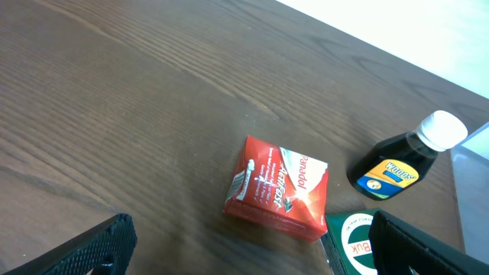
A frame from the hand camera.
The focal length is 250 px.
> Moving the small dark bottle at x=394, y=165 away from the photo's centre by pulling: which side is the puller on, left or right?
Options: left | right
right
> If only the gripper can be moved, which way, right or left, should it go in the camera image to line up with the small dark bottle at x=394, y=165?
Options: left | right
right
